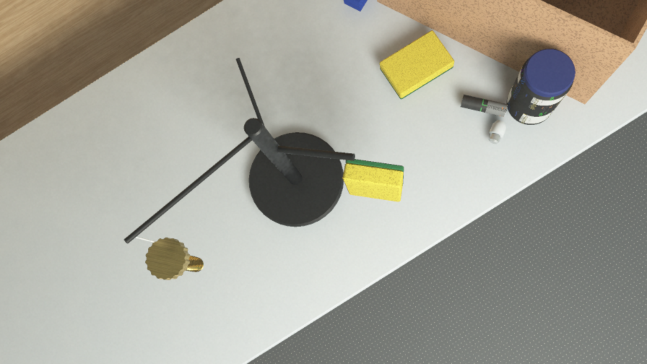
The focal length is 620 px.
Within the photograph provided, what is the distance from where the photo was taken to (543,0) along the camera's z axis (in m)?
1.03

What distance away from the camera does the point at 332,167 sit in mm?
1005

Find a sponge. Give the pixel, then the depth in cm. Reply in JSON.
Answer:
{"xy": [417, 64], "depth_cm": 100.9}

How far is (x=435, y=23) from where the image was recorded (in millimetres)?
1020

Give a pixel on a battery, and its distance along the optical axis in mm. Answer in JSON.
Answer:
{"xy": [484, 105], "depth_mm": 988}

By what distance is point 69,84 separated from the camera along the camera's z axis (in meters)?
1.46

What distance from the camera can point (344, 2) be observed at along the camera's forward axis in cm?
106.7

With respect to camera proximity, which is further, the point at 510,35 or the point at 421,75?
the point at 421,75

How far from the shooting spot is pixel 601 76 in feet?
2.90

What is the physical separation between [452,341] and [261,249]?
728mm

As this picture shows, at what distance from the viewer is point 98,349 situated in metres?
1.01

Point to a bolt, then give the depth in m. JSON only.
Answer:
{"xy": [170, 259], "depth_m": 0.706}

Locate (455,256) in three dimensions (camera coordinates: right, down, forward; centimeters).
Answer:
(33.2, 18.8, 157.2)

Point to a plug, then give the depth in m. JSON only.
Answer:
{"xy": [497, 131], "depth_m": 0.975}

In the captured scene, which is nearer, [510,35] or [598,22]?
[510,35]

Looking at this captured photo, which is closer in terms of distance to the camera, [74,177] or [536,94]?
[536,94]

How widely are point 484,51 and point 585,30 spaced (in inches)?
8.99

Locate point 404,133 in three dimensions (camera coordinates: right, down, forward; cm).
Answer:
(13.1, -7.9, 101.6)

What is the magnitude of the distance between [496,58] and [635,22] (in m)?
0.21

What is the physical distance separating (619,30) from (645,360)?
0.86 meters

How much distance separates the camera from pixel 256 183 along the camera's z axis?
101.5 centimetres
